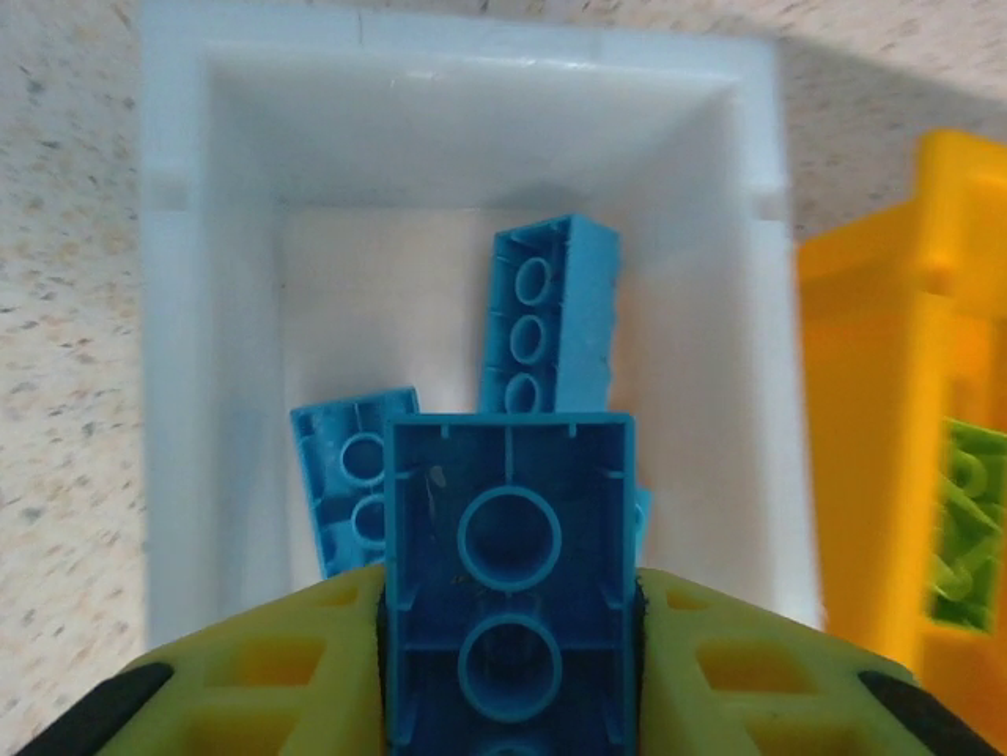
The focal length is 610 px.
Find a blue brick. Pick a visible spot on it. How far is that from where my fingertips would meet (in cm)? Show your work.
Where the fingertips would meet: at (511, 602), depth ≈ 9.3 cm
Blue brick: at (551, 323), depth ≈ 15.8 cm
Ahead = object depth − fingertip depth = 15.8 − 9.3 = 6.5 cm
Right of the fingertips ≈ 1.1 cm
Down from the fingertips ≈ -4.8 cm
Straight-line distance = √(ahead² + right² + down²) = √(6.5² + 1.1² + (-4.8)²) = 8.2 cm
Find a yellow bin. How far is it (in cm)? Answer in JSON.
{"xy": [903, 287], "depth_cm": 13.3}
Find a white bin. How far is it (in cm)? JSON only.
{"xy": [340, 156], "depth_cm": 15.1}
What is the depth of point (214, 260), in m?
0.114
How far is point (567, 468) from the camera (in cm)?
8.1
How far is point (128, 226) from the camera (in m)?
0.172
